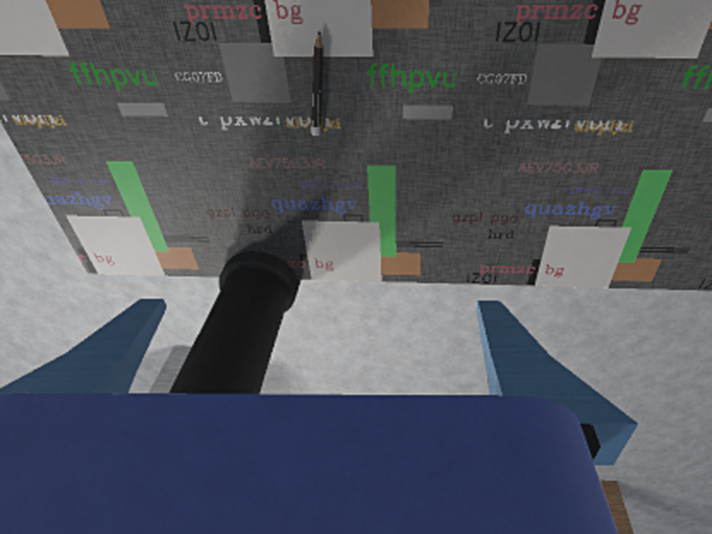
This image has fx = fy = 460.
Estimate how far from the lens the pencil located at (316, 86) is. Tell me briefly.
Answer: 391mm.
Point (323, 315) vs point (158, 184), which is nearer the lens? Tell me briefly.
Answer: Point (158, 184) is closer to the camera.
Determine whether point (237, 59) or point (132, 279) is closer to the camera. Tell me briefly.
Answer: I'd say point (237, 59).
distance from camera to point (129, 110)? Tell me briefly.
Answer: It's about 437mm away.
Give me the difference in range between point (165, 328) and point (404, 222), the first being farther. Tell me briefly.
Answer: 1528mm behind.
